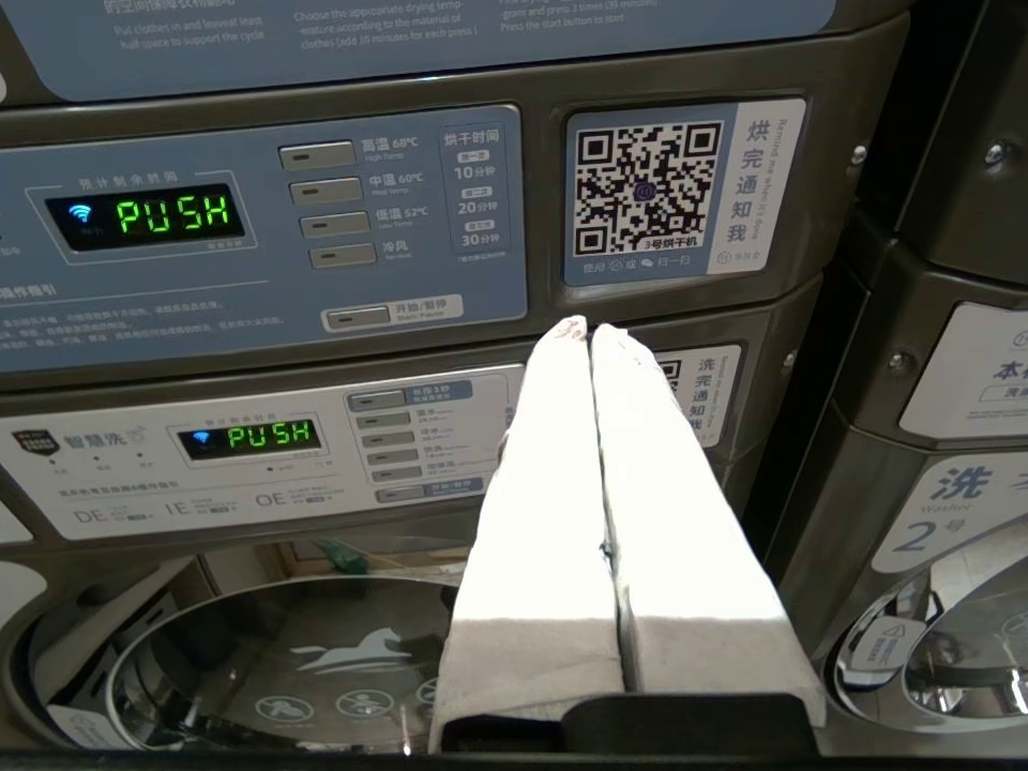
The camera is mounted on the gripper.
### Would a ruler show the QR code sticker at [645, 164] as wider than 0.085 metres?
no

